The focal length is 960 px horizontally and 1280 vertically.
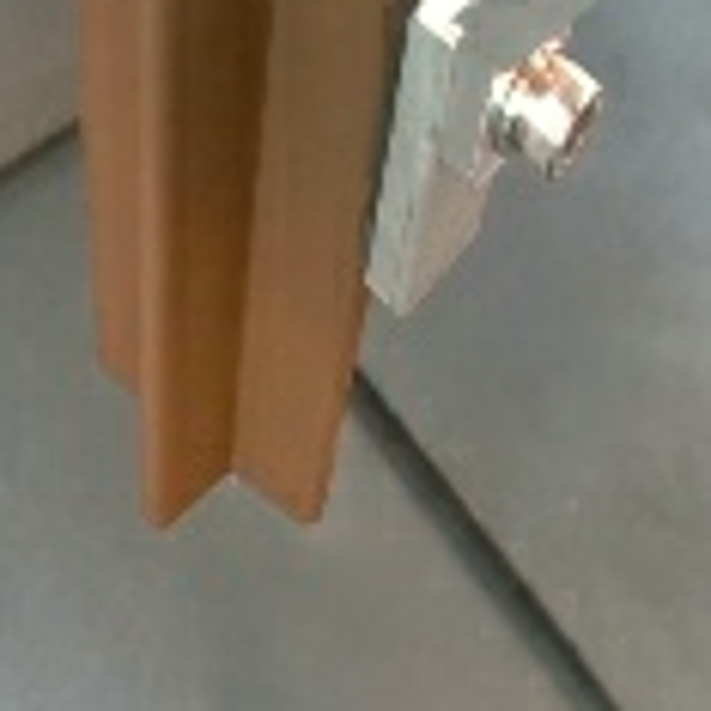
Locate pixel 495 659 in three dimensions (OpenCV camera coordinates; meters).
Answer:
(0.044, 0.073, 0.318)

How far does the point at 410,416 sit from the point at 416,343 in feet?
0.062

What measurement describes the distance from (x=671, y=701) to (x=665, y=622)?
0.017 m

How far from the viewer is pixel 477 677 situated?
314 millimetres

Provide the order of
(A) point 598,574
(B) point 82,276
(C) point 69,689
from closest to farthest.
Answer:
(C) point 69,689
(A) point 598,574
(B) point 82,276

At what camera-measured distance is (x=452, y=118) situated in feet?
0.359

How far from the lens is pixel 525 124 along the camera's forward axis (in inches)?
4.26

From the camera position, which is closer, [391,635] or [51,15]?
[391,635]

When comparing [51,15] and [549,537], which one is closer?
[549,537]

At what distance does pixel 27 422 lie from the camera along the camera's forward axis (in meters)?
0.321

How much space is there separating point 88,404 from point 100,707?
82 millimetres

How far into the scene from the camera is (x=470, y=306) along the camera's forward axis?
1.077ft

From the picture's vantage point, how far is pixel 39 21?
356mm

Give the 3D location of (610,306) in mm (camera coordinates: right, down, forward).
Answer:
(79, -12, 312)

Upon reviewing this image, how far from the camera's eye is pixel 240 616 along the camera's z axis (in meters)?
0.307

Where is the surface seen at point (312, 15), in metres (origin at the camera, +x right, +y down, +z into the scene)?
(-0.005, -0.032, 0.118)

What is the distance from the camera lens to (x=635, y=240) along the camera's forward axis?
1.017 feet

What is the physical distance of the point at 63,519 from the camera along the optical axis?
308 mm

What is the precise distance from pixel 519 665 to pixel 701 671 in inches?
2.10

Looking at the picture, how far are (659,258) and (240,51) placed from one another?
0.217 meters

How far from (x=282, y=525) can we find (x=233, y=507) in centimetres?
1.7

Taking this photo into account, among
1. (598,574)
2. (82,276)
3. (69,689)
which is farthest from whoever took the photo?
(82,276)

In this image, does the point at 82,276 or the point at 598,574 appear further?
the point at 82,276
